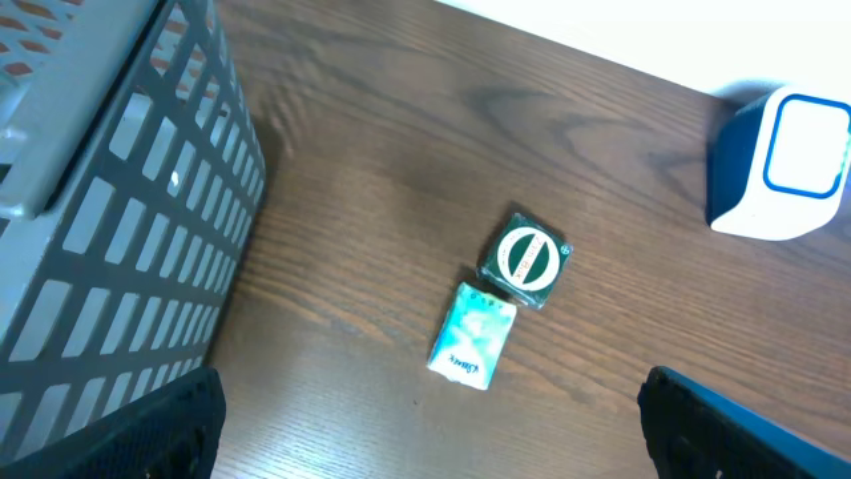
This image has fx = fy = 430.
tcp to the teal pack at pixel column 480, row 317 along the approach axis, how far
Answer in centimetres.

~22.0 cm

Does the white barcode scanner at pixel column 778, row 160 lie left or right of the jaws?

right

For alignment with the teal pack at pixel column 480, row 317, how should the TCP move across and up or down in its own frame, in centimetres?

right 4.3 cm; down 14.1 cm

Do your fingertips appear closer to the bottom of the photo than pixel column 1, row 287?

yes

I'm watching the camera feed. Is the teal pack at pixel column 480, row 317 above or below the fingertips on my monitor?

above

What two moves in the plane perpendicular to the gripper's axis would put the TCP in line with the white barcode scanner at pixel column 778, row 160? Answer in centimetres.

right 30.4 cm; down 2.9 cm

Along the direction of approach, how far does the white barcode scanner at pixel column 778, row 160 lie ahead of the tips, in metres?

~0.294 m

